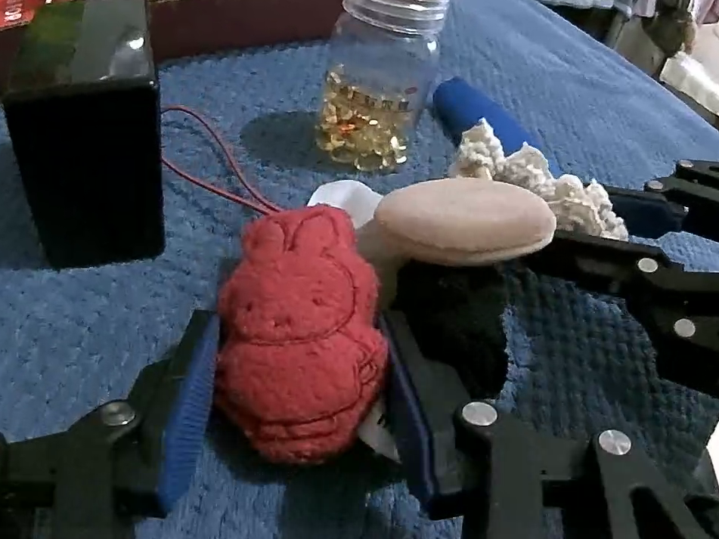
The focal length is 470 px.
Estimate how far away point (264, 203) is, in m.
0.175
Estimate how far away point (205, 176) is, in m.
0.181
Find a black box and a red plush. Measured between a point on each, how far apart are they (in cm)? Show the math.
Black box: at (82, 100), depth ~ 10.5 cm
Red plush: at (305, 352), depth ~ 10.1 cm
Offset in the image plane ~ 8.1 cm
Depth offset = 10.5 - 10.1 = 0.4 cm
Distance = sqrt(offset in the image plane**2 + depth offset**2) = sqrt(8.1**2 + 0.4**2) = 8.1 cm
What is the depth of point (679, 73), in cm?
160.9
